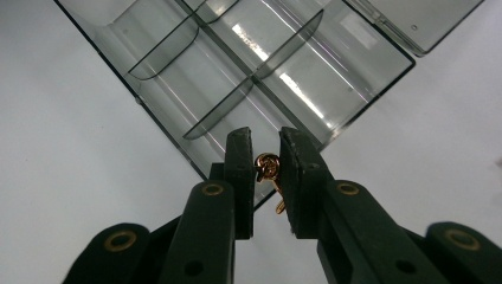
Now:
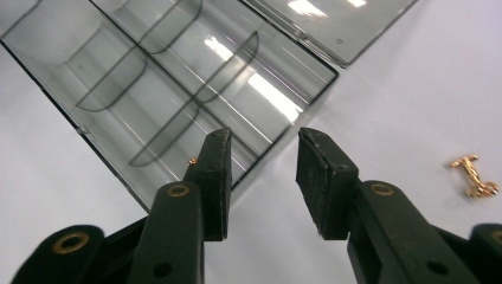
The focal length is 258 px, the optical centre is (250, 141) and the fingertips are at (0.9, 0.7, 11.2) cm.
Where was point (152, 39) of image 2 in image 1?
[207, 7]
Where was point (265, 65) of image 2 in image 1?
[325, 45]
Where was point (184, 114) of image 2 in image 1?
[238, 91]
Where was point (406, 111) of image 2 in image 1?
[465, 106]
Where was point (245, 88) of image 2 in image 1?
[301, 67]
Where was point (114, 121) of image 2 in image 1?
[161, 89]
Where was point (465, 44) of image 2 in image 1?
out of view
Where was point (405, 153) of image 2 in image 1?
[458, 148]
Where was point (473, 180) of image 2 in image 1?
out of view
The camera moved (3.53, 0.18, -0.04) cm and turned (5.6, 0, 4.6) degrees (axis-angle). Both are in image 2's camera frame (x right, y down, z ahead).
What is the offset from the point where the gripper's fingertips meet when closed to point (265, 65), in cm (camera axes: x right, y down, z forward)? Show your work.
Match in image 1: (325, 45)
Lens distortion: small
With the camera's turn undone = (325, 45) rotated by (-5.6, 0, -4.6) degrees = (316, 67)
Shift in x = 316 − 265 = 51 px
Pixels from centre = 316 − 250 = 66 px
Depth = (focal length × move right − pixels from centre × move ahead) / shift = (258 × 3.53 − 66 × (-0.04)) / 51 = (910.74 − (-2.64)) / 51 = 913.38 / 51 = 17.9 cm
Right of the camera = (x − centre x) × depth / focal length = (265 − 250) × 17.9 / 258 = 1.0 cm
Down from the camera = (y − centre y) × depth / focal length = (65 − 141) × 17.9 / 258 = -5.3 cm
From the fingertips = (right, down, depth) − fingertips = (1.0, -5.3, 17.9) − (0.9, 0.7, 11.2) = (0.1, -6.0, 6.7) cm
Between the fingers? no
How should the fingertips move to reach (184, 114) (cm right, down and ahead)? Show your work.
Match in image 1: (238, 91)
Lens distortion: small
With the camera's turn undone = (238, 91) rotated by (-5.6, 0, -4.6) degrees = (235, 118)
Shift in x = 235 − 184 = 51 px
Pixels from centre = 235 − 250 = -15 px
Depth = (focal length × move right − pixels from centre × move ahead) / shift = (258 × 3.53 − (-15) × (-0.04)) / 51 = (910.74 − 0.6) / 51 = 910.14 / 51 = 17.8 cm
Right of the camera = (x − centre x) × depth / focal length = (184 − 250) × 17.8 / 258 = -4.6 cm
Down from the camera = (y − centre y) × depth / focal length = (114 − 141) × 17.8 / 258 = -1.9 cm
From the fingertips = (right, down, depth) − fingertips = (-4.6, -1.9, 17.8) − (0.9, 0.7, 11.2) = (-5.5, -2.6, 6.6) cm
Between the fingers? no
